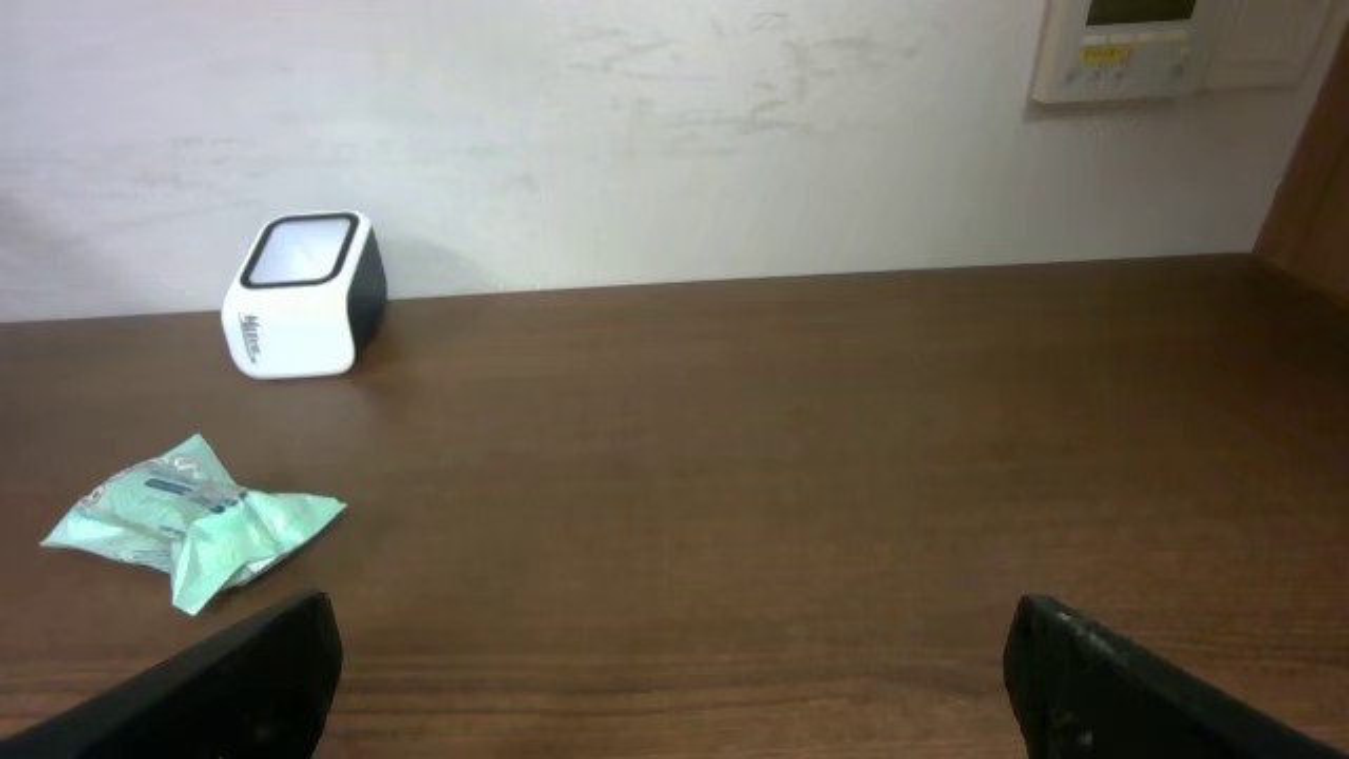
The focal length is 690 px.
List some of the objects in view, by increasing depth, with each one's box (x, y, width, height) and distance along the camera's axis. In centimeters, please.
- light green plastic packet: [42, 434, 304, 182]; 32.6 cm
- white cube device: [221, 211, 167, 169]; 48.4 cm
- white wall control panel: [1033, 0, 198, 103]; 54.7 cm

